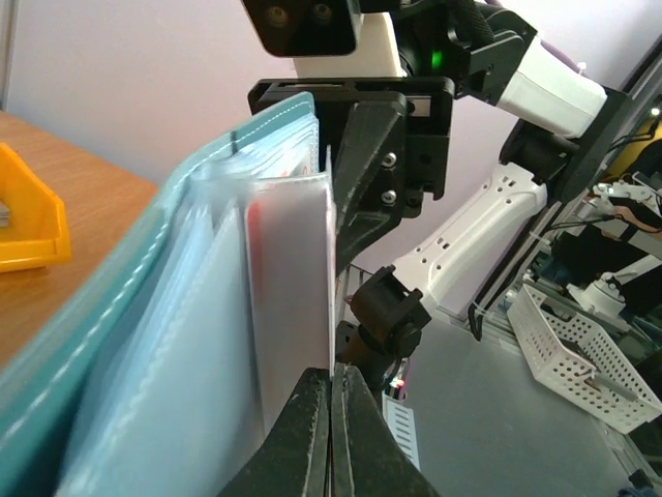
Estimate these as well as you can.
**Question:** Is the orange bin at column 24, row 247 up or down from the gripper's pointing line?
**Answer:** down

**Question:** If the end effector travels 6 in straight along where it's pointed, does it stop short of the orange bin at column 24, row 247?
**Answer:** yes

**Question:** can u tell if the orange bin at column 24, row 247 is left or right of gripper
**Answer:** left

